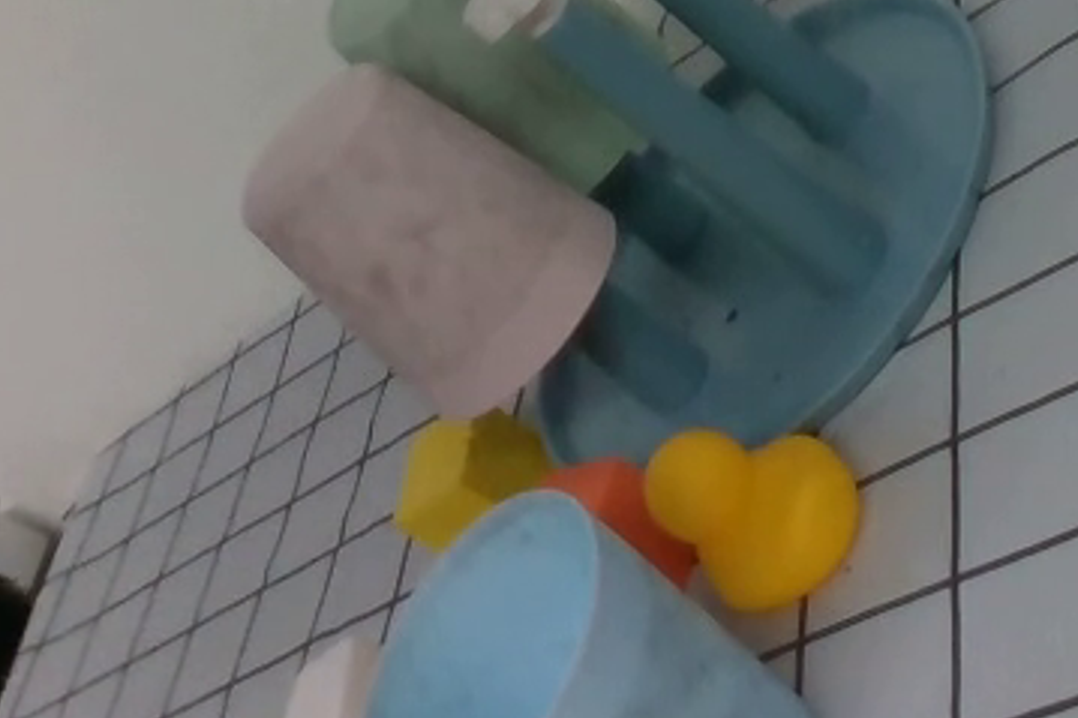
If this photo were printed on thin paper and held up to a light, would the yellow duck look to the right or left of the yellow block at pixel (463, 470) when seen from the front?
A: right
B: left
A

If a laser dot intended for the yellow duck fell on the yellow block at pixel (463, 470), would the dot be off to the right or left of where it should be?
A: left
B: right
A

